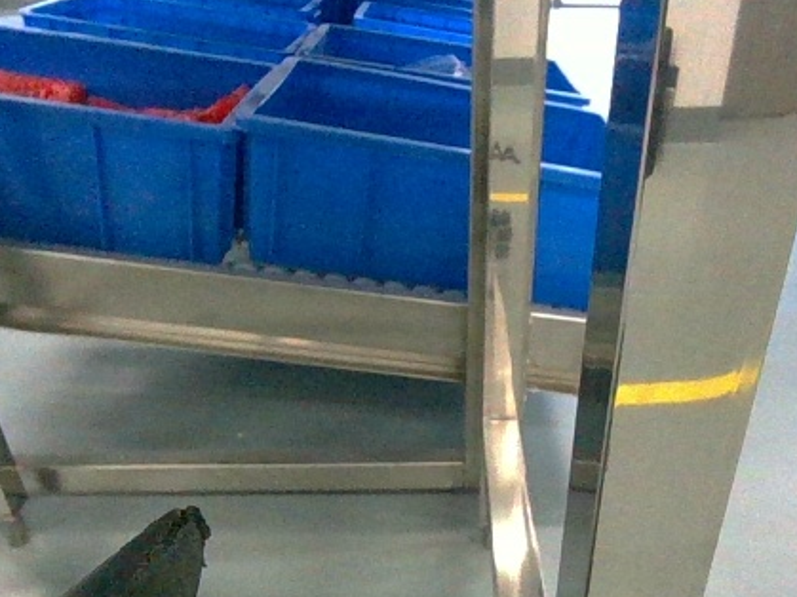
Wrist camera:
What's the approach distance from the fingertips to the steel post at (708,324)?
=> 0.086 meters
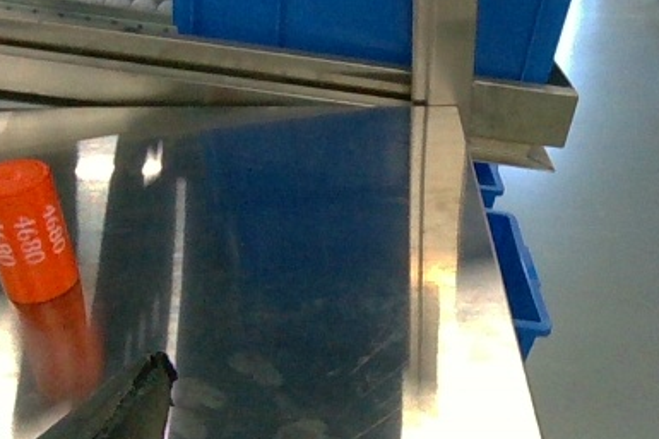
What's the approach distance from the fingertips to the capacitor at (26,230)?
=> 0.280 meters
